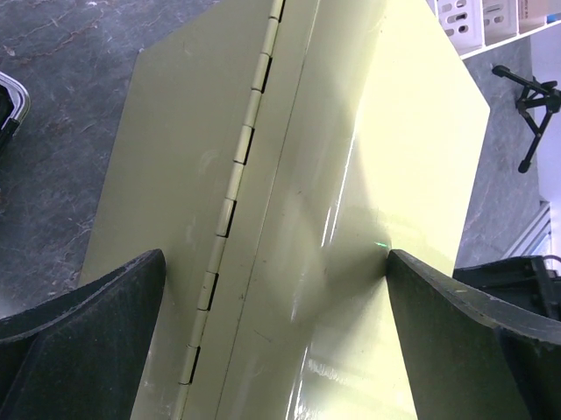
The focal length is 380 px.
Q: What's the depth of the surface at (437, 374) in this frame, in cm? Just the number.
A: 10.0
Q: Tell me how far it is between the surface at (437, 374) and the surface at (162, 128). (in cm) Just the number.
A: 15.8
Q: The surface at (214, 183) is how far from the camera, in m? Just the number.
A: 0.131
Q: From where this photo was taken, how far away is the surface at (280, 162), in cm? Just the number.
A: 11.6
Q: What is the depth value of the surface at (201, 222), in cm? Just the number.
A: 13.2
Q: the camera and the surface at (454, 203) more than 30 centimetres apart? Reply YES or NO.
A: NO
